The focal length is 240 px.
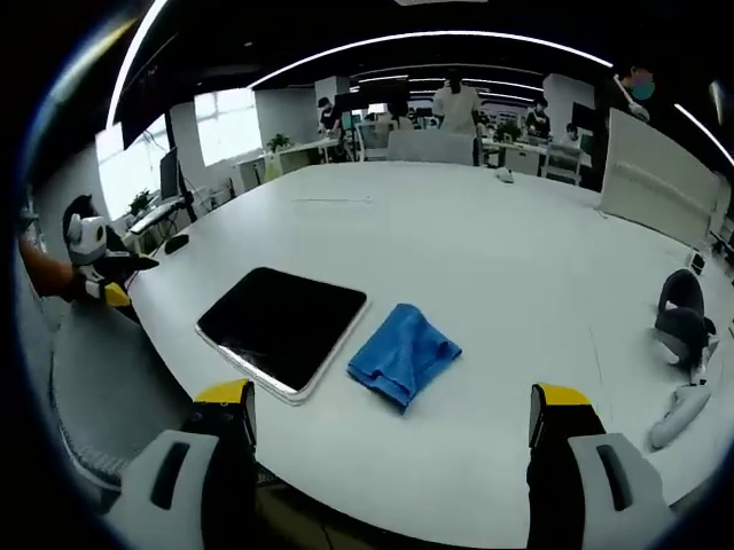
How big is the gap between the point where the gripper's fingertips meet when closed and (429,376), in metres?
0.097

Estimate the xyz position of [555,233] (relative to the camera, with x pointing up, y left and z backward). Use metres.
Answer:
(0.104, -0.402, -0.439)

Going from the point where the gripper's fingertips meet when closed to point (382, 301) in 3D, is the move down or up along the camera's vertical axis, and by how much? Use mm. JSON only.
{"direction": "up", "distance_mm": 26}

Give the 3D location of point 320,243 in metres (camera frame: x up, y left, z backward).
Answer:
(0.067, 0.114, -0.449)

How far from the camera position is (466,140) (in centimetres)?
101.4

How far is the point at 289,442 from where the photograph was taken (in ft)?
0.535

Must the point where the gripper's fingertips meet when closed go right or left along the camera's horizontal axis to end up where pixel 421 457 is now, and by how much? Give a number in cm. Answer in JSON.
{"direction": "right", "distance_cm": 2.1}

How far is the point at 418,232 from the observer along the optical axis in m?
0.457

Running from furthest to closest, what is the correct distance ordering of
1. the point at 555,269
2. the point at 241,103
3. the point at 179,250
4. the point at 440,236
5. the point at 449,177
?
1. the point at 241,103
2. the point at 449,177
3. the point at 179,250
4. the point at 440,236
5. the point at 555,269

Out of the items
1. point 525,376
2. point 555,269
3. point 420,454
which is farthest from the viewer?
point 555,269

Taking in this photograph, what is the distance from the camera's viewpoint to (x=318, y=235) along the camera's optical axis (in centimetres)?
47.9

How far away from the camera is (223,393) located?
0.082m

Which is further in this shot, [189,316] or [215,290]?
[215,290]

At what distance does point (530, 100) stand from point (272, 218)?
6.419m

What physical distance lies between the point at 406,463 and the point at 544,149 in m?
3.348

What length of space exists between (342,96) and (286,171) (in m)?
1.598

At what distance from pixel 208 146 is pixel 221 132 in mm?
450

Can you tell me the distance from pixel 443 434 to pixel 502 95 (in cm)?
663.5

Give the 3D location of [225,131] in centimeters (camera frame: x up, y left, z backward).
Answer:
(317.5, 332.8, -365.1)

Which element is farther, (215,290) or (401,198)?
(401,198)

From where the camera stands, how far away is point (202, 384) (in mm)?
204

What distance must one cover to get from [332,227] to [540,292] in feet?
1.374

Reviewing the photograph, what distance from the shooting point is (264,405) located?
19.3cm

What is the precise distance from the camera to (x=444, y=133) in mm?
1059

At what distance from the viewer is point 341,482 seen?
13.5cm

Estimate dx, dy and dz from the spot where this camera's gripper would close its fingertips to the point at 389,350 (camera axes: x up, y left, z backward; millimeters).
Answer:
(-13, 3, -95)

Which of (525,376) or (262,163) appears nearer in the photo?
(525,376)
